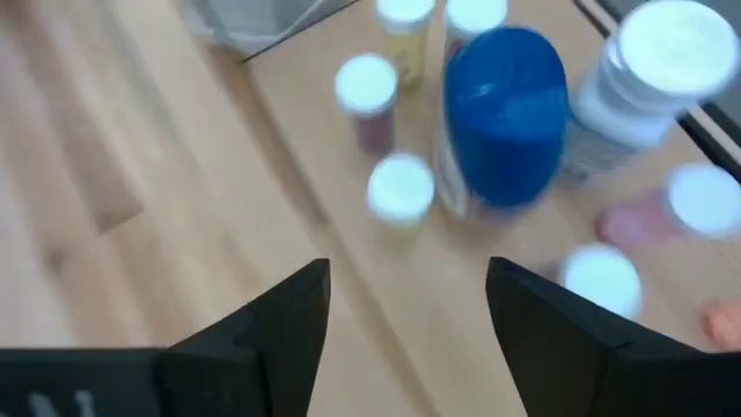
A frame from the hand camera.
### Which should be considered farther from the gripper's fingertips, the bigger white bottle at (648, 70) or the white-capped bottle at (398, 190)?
the bigger white bottle

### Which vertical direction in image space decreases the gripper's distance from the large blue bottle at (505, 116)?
up

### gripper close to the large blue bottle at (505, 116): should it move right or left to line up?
right

